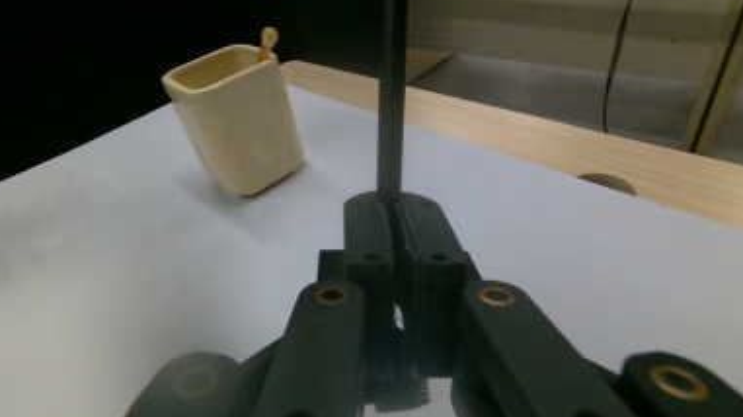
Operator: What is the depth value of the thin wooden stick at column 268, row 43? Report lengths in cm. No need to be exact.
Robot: 33
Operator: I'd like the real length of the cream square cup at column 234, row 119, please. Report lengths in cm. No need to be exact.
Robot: 13
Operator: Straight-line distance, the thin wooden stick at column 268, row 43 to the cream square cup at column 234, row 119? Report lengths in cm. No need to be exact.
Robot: 7
